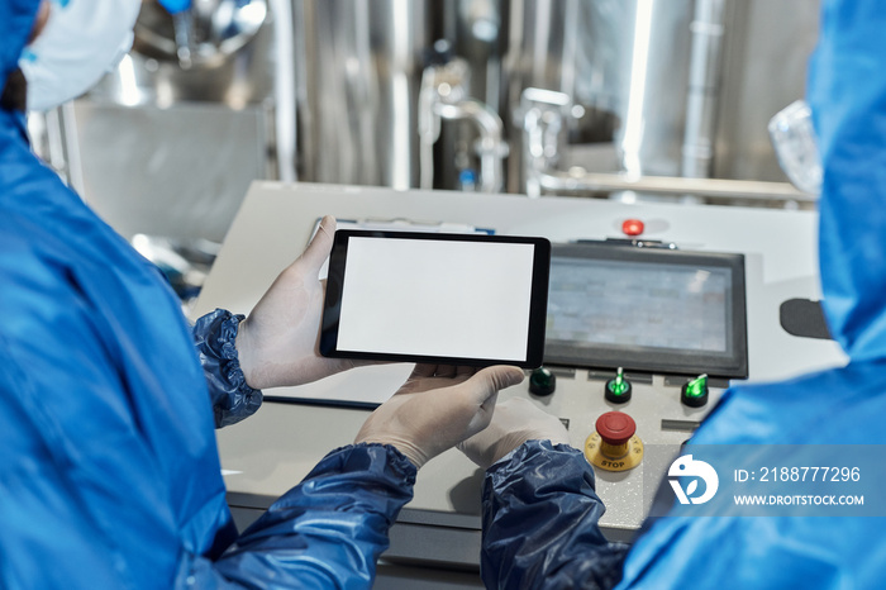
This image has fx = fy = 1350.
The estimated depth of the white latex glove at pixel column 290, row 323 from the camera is 126 centimeters.
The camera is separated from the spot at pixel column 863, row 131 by 89 centimeters.
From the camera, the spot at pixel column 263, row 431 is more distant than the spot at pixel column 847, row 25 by 42 centimeters.
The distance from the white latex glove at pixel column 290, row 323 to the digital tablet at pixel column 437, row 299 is 14 centimeters.
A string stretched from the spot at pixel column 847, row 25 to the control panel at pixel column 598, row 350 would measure 53 centimeters.
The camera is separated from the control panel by 135 centimeters.
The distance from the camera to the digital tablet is 123 centimeters.
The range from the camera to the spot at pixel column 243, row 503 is 126 centimeters.
